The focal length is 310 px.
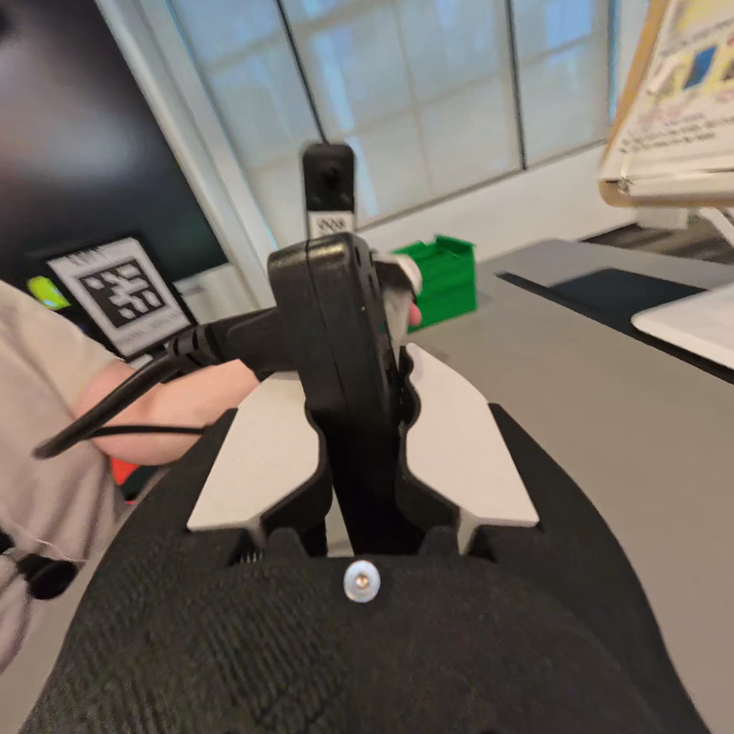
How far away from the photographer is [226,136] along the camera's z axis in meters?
2.382

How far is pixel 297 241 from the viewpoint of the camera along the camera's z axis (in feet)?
9.186

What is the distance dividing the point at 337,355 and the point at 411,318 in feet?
0.731

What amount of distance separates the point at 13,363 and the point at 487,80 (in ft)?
10.767

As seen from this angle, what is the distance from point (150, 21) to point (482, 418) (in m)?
3.375

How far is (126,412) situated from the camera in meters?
0.352

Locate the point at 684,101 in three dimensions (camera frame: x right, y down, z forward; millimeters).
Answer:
(243, -203, 236)

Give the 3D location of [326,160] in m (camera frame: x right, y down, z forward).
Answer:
(-0.032, -0.165, 0.245)

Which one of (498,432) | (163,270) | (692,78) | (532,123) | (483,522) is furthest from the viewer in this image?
(532,123)

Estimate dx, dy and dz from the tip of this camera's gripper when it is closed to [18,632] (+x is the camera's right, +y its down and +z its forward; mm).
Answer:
(-312, 245, 132)

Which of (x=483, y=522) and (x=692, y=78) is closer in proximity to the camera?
(x=483, y=522)

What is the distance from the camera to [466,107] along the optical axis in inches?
96.02

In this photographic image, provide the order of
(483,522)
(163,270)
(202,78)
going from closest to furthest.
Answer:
(483,522)
(163,270)
(202,78)

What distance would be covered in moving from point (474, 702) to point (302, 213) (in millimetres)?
3060

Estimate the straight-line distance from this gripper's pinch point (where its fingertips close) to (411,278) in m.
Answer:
0.059

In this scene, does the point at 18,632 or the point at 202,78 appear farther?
the point at 202,78

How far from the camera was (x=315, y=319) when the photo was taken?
77 mm

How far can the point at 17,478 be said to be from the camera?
29.3 centimetres

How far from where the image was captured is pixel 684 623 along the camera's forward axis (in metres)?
0.138

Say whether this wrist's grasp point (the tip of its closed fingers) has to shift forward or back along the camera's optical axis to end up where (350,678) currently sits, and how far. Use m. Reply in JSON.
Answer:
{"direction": "back", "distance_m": 0.105}

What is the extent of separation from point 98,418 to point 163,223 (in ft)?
4.844

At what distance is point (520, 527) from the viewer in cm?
6.2

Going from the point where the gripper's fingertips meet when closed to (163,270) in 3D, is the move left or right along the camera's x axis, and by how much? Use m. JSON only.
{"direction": "left", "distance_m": 0.593}

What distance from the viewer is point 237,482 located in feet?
0.232

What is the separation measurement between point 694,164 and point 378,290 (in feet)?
0.968

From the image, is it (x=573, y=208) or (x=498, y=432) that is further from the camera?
(x=573, y=208)

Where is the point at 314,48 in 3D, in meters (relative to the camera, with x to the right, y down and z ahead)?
(-0.380, -2.321, 2.243)
